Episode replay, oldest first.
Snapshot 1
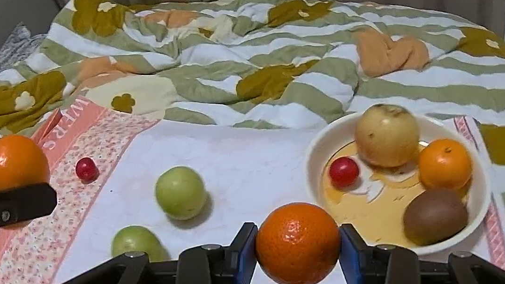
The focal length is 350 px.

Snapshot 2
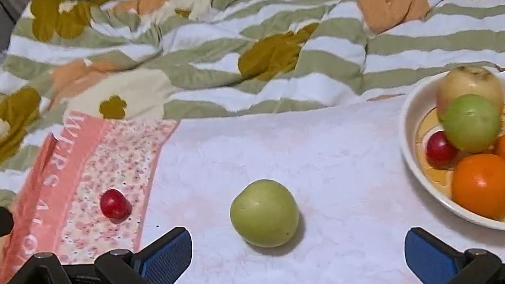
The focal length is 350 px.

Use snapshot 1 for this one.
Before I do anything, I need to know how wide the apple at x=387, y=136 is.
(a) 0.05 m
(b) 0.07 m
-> (b) 0.07 m
